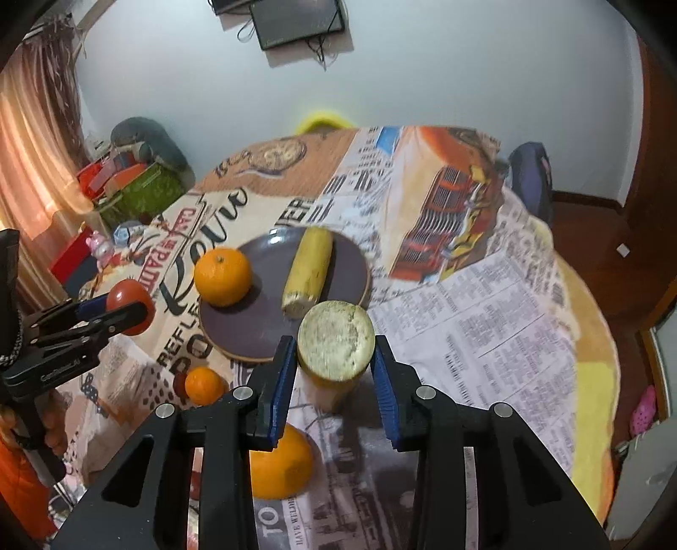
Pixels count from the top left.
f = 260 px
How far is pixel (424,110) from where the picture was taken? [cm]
100.5 cm.
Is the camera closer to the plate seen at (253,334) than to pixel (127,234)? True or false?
True.
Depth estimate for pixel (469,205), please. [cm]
33.2 cm.
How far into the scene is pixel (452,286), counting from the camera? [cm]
24.4 cm.
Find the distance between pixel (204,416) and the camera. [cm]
6.8 cm.
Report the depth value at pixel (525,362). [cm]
17.4 cm.
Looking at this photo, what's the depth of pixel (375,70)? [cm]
90.4 cm.
